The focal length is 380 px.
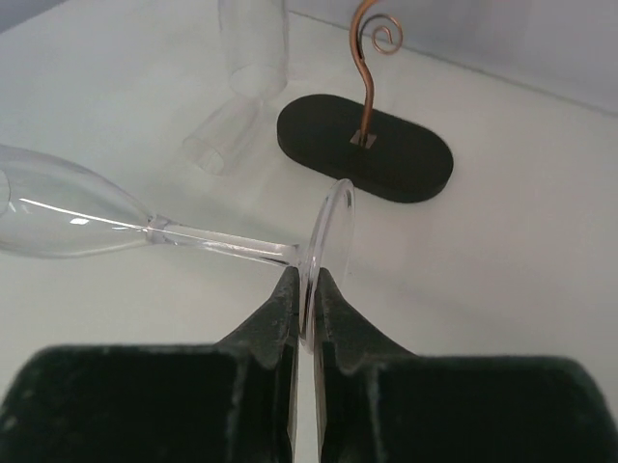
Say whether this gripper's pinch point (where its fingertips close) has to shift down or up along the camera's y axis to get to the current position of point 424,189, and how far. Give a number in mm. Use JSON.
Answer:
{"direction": "up", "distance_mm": 63}

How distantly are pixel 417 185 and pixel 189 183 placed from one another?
0.839 feet

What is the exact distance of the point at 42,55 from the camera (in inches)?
21.83

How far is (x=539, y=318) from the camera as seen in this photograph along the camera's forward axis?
351 mm

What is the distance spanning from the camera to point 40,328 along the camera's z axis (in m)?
0.328

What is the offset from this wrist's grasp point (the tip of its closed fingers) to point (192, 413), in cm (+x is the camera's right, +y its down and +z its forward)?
(-0.9, 0.0, -11.6)

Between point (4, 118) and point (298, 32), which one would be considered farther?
point (298, 32)

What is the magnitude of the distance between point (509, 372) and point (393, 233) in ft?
1.222

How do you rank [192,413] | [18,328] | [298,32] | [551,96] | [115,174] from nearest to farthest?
[192,413]
[18,328]
[115,174]
[551,96]
[298,32]

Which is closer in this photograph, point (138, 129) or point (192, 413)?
point (192, 413)

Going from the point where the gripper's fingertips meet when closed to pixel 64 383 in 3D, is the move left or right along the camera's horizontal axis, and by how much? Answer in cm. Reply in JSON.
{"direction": "left", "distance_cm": 2.0}

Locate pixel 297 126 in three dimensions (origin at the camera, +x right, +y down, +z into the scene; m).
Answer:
(-0.017, -0.129, 0.464)

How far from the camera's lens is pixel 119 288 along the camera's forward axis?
35.2 cm

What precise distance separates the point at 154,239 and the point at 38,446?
14.9cm

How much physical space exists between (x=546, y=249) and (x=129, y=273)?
425 mm

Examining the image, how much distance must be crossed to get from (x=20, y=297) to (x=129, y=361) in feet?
1.318

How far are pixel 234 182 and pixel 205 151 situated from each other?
62 mm

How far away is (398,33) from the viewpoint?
2.040ft

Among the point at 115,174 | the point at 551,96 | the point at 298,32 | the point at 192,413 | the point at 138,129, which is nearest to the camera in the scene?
the point at 192,413

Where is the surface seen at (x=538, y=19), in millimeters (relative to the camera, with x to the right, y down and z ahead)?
(313, -293, 517)

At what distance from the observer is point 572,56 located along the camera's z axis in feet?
1.733

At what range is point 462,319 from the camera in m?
0.348

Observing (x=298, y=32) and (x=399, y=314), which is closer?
(x=399, y=314)

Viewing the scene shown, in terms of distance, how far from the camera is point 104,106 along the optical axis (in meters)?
0.496

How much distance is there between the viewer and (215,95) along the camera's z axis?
517mm

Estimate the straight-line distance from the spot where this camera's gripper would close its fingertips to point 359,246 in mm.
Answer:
245

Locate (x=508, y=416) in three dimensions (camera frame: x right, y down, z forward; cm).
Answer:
(1.6, 1.5, 3.1)
